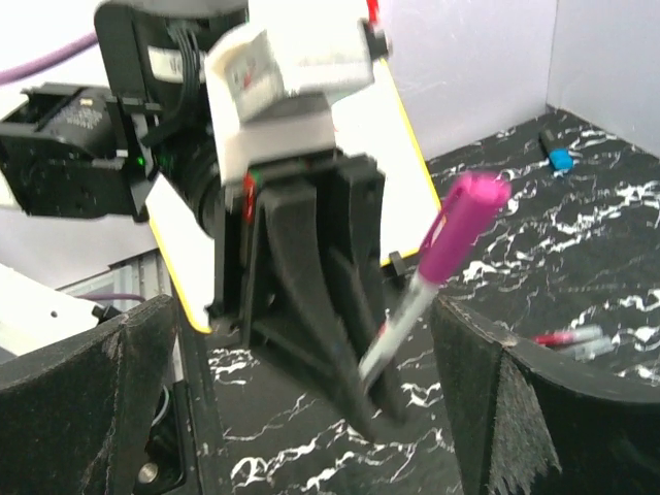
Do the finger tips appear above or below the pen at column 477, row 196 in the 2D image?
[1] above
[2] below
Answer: [2]
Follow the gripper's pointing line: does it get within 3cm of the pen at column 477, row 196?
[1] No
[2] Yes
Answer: [1]
